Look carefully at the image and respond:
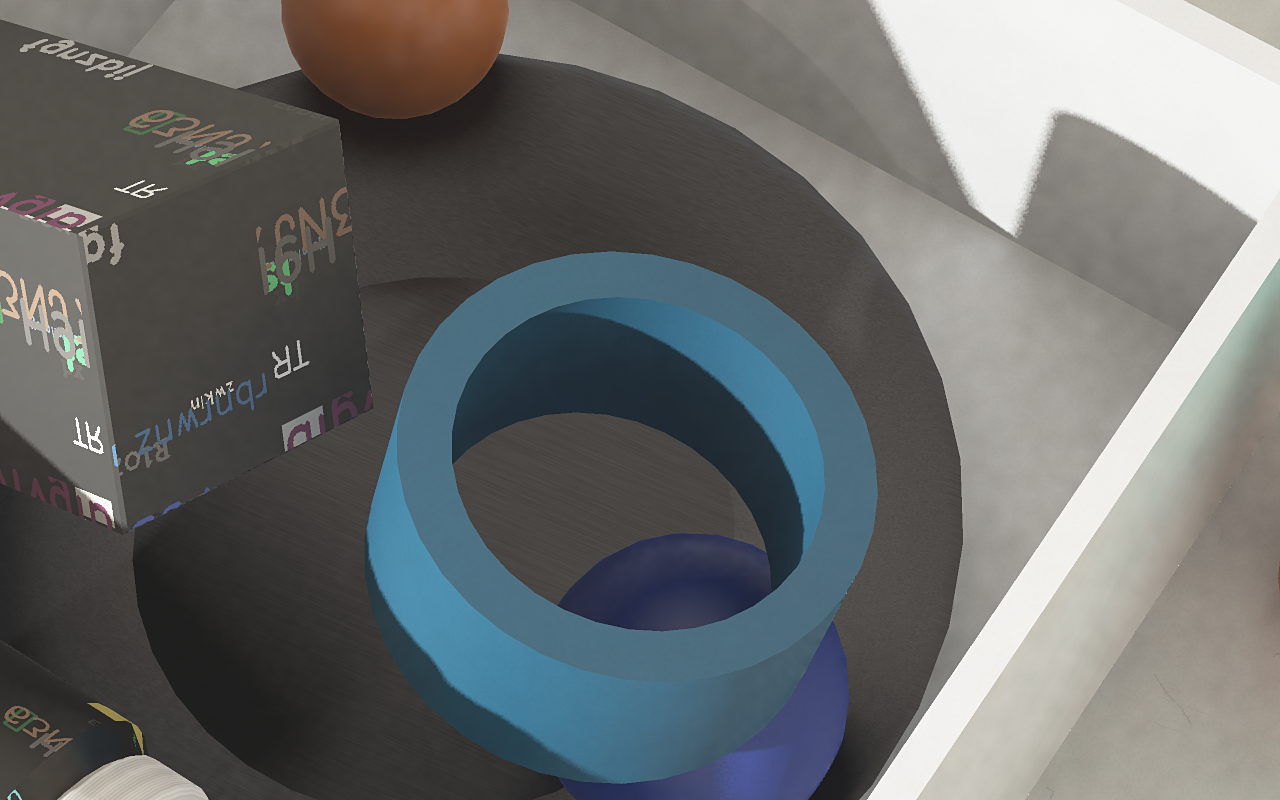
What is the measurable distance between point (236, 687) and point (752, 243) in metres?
0.163

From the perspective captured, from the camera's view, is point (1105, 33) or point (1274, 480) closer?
point (1105, 33)

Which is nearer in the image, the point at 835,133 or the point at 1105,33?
the point at 1105,33

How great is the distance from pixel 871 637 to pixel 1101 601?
66mm

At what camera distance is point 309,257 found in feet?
2.605

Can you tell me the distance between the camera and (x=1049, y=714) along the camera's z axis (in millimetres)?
842

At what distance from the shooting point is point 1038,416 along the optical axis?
0.918 metres

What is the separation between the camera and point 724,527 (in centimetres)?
90.0

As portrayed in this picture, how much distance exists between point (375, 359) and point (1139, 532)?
20.1cm

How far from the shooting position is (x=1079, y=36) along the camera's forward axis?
2.798ft

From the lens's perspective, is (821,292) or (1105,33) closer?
(1105,33)

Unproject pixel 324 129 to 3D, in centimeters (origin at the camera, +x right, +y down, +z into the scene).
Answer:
(-6.5, -5.5, 78.8)

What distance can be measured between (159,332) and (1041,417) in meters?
0.244

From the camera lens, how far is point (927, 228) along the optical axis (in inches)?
37.12

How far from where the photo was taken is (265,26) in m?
0.974

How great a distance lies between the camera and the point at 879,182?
3.114 feet

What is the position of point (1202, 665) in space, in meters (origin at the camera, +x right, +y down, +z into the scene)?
(0.130, 0.061, 0.890)

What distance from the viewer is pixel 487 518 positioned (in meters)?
0.902

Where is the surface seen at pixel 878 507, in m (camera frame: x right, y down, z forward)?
(0.055, 0.025, 0.888)

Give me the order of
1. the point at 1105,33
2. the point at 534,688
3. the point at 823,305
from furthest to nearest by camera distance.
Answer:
the point at 823,305
the point at 1105,33
the point at 534,688

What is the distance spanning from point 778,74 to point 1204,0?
116 millimetres

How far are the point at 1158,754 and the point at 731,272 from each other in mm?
154

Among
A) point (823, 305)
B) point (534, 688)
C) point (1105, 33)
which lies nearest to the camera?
point (534, 688)
